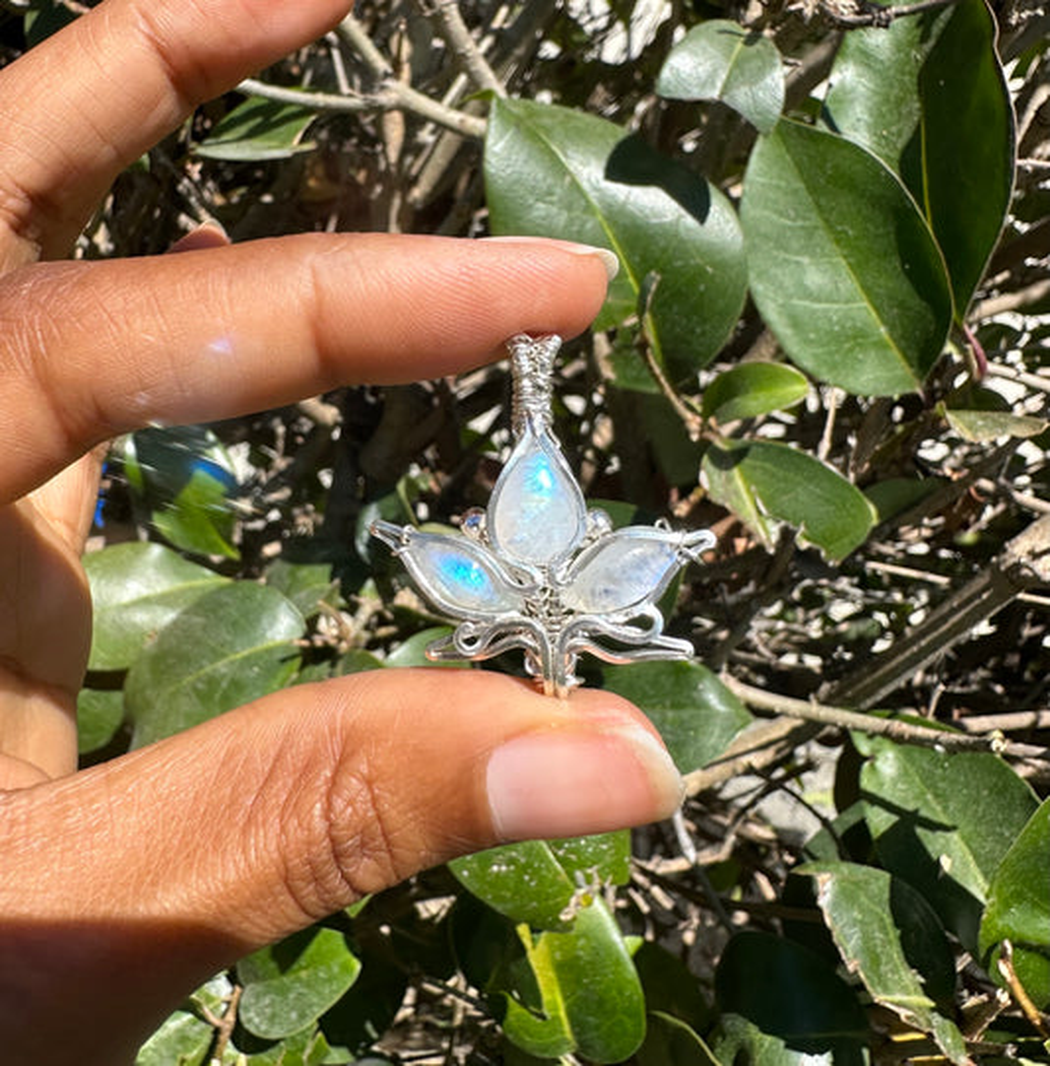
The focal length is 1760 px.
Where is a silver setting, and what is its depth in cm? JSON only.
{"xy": [544, 558], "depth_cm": 14.6}
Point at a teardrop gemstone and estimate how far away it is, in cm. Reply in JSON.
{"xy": [536, 503], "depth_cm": 14.6}
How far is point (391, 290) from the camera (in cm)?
15.6
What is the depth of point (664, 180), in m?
0.173
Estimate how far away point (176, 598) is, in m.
0.188
